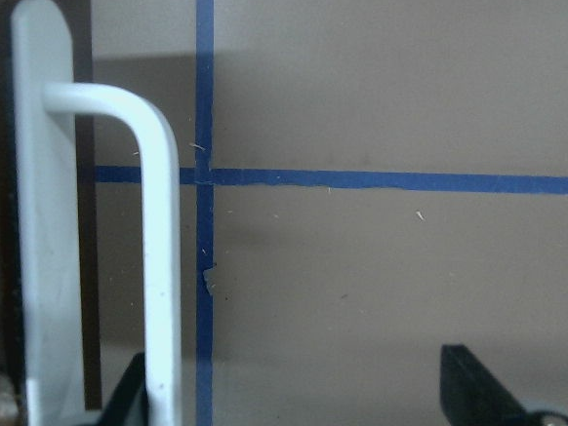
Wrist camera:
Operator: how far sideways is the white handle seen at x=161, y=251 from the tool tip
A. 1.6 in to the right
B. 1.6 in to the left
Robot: B
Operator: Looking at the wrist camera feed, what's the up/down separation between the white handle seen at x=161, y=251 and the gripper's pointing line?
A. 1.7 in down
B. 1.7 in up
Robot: B
